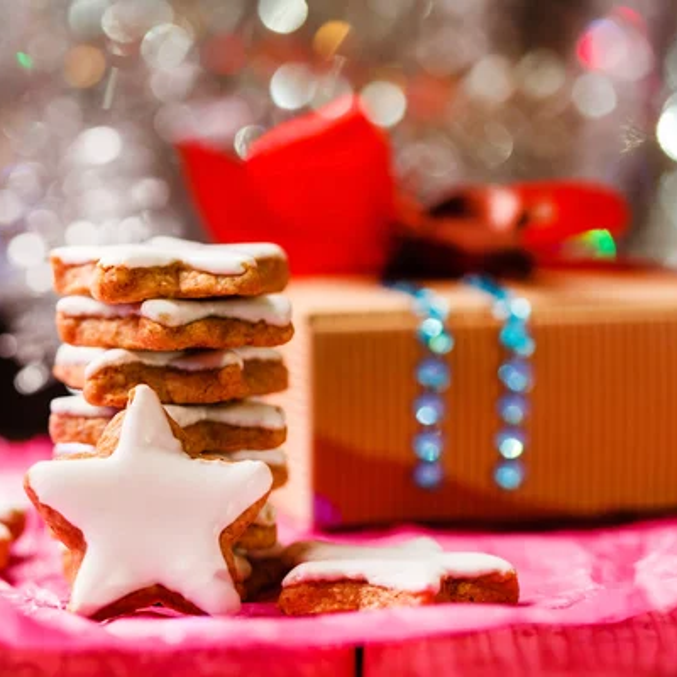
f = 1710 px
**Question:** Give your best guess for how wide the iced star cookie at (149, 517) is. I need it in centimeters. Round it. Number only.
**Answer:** 5

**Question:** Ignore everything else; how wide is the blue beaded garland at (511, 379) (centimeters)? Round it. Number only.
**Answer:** 1

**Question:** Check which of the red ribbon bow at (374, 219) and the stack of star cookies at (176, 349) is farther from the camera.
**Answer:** red ribbon bow

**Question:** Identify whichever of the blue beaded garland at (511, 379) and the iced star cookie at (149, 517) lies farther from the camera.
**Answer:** blue beaded garland

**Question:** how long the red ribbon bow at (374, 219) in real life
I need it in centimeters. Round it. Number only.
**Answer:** 14

